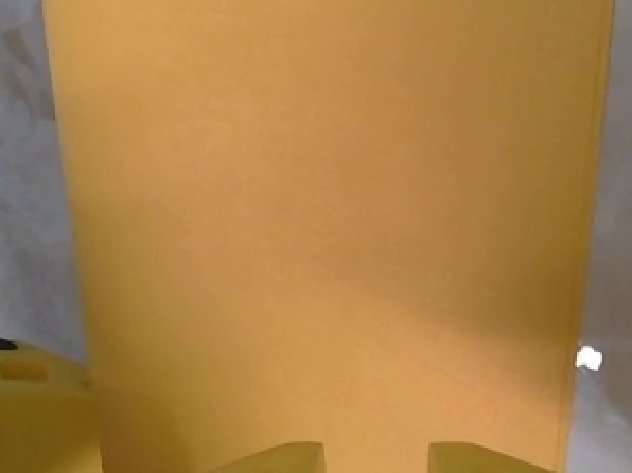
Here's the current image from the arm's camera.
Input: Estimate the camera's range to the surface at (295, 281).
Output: Somewhere near 115 millimetres.
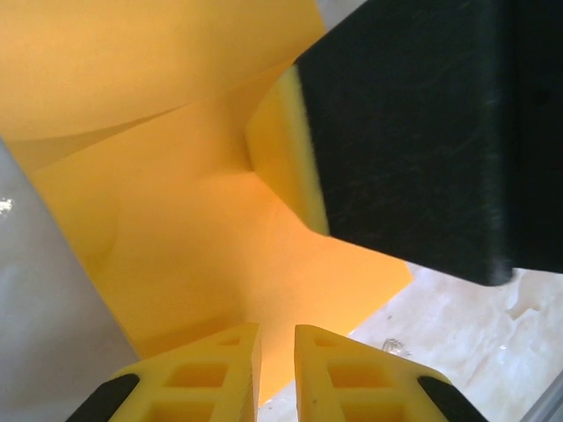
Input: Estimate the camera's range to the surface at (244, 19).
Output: Somewhere near 100 millimetres.
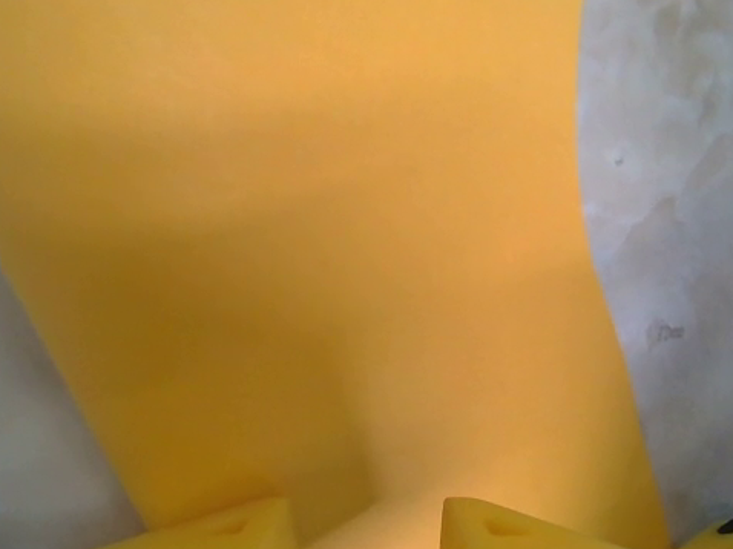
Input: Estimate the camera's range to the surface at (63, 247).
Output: Somewhere near 72 millimetres.
